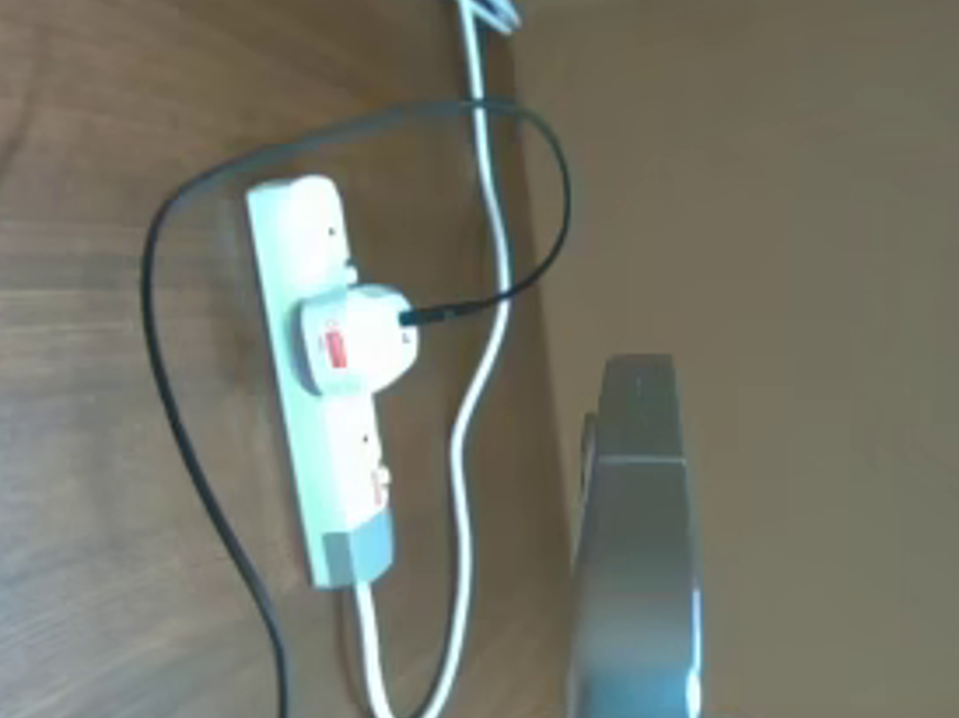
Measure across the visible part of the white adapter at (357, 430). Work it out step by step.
Actual size: about 20.4 cm
Endpoints: (314, 175), (382, 572)
Size in pixels = sqrt((382 - 314)^2 + (572 - 175)^2) = 403 px
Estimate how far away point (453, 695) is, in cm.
71.4
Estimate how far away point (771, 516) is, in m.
0.937
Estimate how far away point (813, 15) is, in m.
0.870
